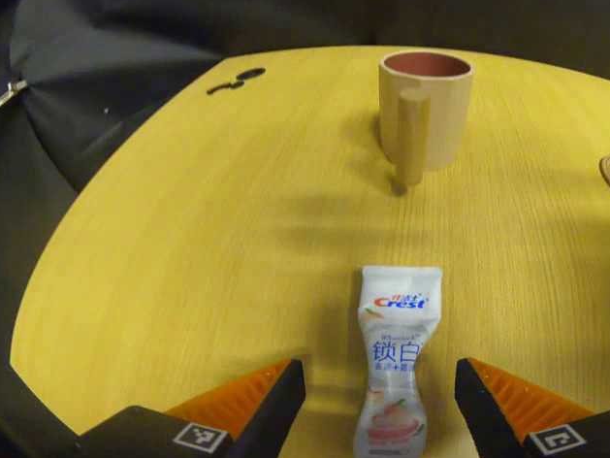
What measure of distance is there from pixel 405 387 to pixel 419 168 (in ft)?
0.547

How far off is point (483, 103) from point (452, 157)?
0.149 meters

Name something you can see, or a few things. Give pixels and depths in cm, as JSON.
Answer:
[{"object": "cup", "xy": [425, 110], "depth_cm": 16.7}, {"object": "toothpaste", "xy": [391, 378], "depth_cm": 12.6}, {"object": "bench", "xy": [172, 261], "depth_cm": 23.9}]

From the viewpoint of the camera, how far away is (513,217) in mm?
197

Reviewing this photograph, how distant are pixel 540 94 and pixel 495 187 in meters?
0.263

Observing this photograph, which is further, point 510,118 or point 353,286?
point 510,118

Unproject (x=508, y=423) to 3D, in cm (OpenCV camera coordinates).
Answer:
(6.2, 7.6, 6.8)

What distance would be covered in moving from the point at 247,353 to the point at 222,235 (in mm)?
107

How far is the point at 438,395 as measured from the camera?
0.138 metres

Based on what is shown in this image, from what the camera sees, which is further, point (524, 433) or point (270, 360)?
point (270, 360)

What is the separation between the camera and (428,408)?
13.5cm

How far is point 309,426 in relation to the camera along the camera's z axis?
5.61 inches

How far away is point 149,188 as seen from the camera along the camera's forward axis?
312mm

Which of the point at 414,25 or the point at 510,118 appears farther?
the point at 414,25

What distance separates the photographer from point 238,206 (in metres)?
0.262

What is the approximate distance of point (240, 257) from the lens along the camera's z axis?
22.7cm

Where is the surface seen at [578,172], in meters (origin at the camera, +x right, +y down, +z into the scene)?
(0.259, -0.066, 0.210)

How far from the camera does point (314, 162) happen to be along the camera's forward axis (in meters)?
0.278
